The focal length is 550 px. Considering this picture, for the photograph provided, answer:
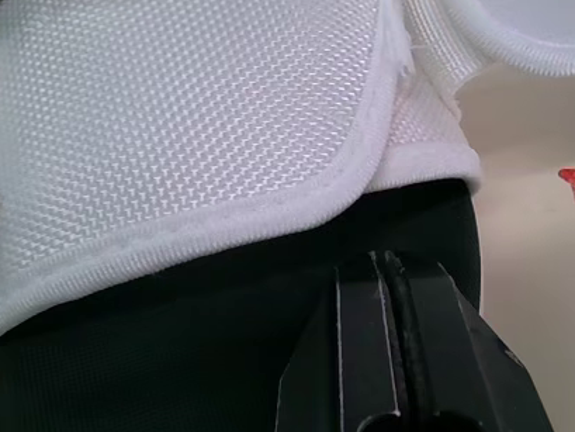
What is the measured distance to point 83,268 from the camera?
0.082m

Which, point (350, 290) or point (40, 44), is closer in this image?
point (350, 290)

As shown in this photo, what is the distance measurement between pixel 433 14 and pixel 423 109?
0.019 meters

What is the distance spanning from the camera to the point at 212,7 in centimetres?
10.1

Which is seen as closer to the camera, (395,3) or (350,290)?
(350,290)

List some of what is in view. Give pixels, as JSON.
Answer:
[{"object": "white mesh strap", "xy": [166, 78]}]

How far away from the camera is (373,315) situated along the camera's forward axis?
68 millimetres

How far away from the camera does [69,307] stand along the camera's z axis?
0.316ft

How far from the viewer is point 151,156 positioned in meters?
0.085

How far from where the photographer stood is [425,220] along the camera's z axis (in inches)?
4.14

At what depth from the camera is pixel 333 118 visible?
0.086 m

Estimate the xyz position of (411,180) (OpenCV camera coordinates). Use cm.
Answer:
(2.2, -0.6, 9.8)

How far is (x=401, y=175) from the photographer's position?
9.6 centimetres

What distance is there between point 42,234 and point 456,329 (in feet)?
0.202

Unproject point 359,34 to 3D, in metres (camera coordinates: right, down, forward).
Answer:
(0.013, -0.032, 0.097)

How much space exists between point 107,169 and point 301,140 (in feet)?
0.097

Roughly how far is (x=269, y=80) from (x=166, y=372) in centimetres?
5.1

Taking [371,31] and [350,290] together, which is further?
[371,31]
